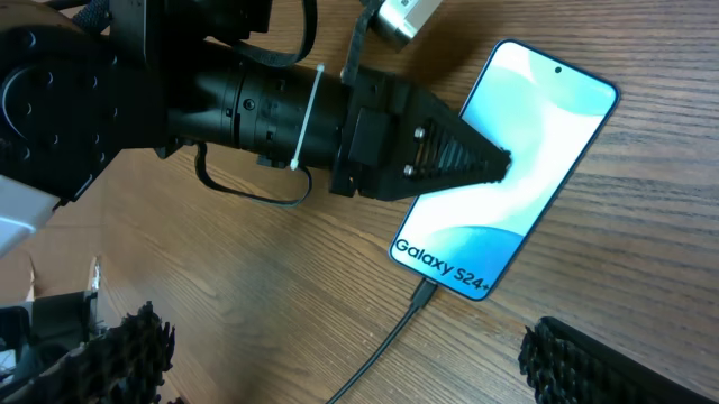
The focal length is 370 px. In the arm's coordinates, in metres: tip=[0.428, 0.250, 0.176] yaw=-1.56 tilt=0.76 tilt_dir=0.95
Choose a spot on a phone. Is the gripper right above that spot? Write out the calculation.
Phone: pixel (540, 106)
Where the gripper would land: (527, 253)
Error right in the image ≈ 0.010 m
Error up in the image ≈ 0.093 m
Image right, in the arm's axes = (cos(yaw), sin(yaw)) = (cos(-1.56), sin(-1.56)) = (0.011, -1.000)
Image up, in the arm's axes = (-sin(yaw), cos(yaw)) = (1.000, 0.011)
Move = error right × image right + error up × image up = 0.010 × (0.011, -1.000) + 0.093 × (1.000, 0.011) = (0.093, -0.009) m
Target = tip + move = (0.428, 0.250) + (0.093, -0.009) = (0.521, 0.241) m
Distance to move = √(0.093² + (-0.009)²) = 0.093 m
Lined up (within 0.02 m)? 0.093 ≥ 0.02, so no
